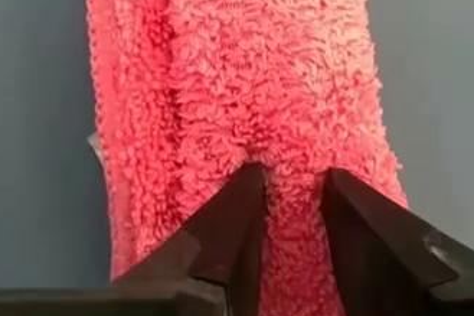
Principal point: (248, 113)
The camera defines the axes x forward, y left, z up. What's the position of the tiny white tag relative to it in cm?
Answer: (11.6, 3.9, -0.8)
